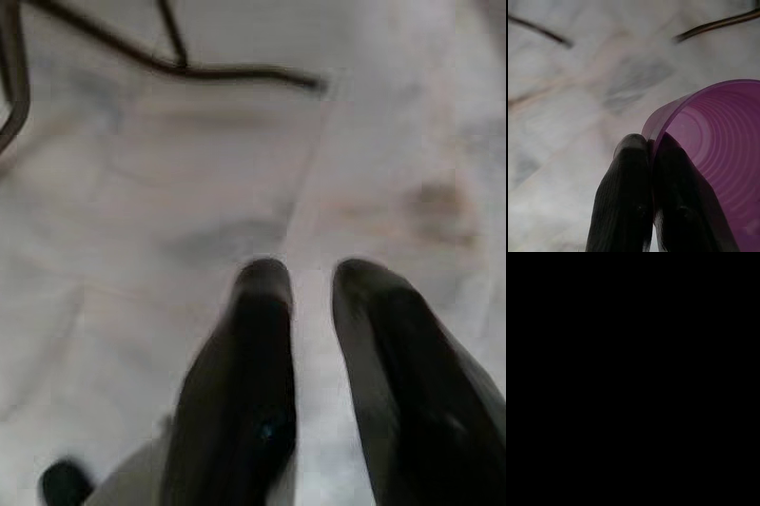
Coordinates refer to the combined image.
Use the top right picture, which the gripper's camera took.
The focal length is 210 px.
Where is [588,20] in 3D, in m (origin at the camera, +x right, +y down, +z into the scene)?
(-0.175, -0.402, 0.811)

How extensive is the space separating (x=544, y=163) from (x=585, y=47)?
0.456 metres

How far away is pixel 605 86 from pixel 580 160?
11.23 inches

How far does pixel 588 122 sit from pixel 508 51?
424mm

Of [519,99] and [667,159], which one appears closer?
[667,159]

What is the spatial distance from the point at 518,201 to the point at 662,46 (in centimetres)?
77.9

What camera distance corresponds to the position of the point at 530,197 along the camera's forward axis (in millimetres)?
770

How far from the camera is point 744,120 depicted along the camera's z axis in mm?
123

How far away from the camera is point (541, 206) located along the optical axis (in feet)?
2.500

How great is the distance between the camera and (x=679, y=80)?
0.782 meters

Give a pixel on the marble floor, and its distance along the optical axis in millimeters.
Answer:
[540, 105], 790 millimeters

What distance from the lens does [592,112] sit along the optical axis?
0.779 m

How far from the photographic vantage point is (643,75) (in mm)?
785

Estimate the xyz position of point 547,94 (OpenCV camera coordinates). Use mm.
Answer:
(-322, -118, 791)

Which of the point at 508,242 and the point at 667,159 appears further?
the point at 508,242

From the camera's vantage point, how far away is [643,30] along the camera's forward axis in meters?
0.801

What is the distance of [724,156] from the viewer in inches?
5.70
